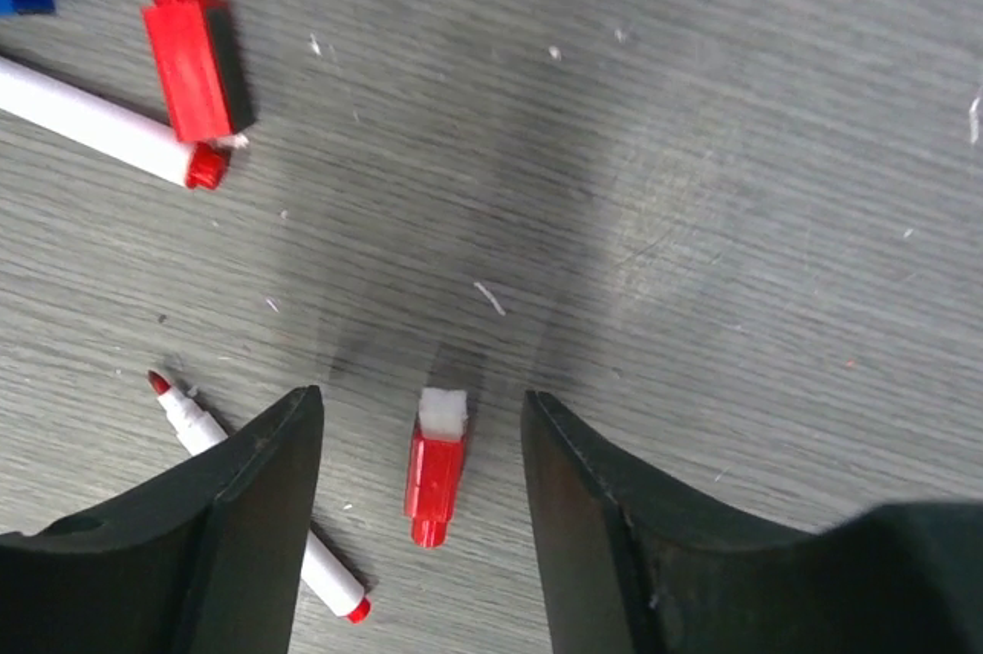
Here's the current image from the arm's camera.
Q1. What's the distance to the uncapped pen from the camera position?
(a) 9 centimeters (b) 16 centimeters
A1. b

Q2. What's the distance to the red cap from the camera position?
(a) 3 centimeters (b) 2 centimeters (c) 15 centimeters (d) 7 centimeters
A2. c

Q3. 2.8 centimeters wide hole, the red cap pass or not
(a) No (b) Yes
A3. b

Q4. Find the distance between the uncapped pen near (191, 419) and the red cap near (434, 471).
(a) 4 centimeters (b) 6 centimeters
A4. b

